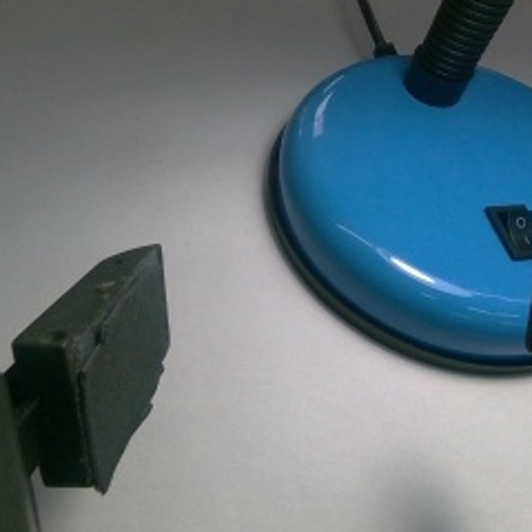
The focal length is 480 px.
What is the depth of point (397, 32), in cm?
26.5
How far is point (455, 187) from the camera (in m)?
0.163
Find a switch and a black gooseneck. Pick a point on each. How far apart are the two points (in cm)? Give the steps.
Switch: at (517, 231), depth ≈ 15.4 cm
Black gooseneck: at (457, 41), depth ≈ 16.8 cm
Difference in the image plane ≈ 6.9 cm
Depth difference = 16.8 - 15.4 = 1.4 cm
Distance = sqrt(difference in the image plane^2 + depth difference^2) = sqrt(6.9^2 + 1.4^2) = 7.0 cm
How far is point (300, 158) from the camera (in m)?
0.163
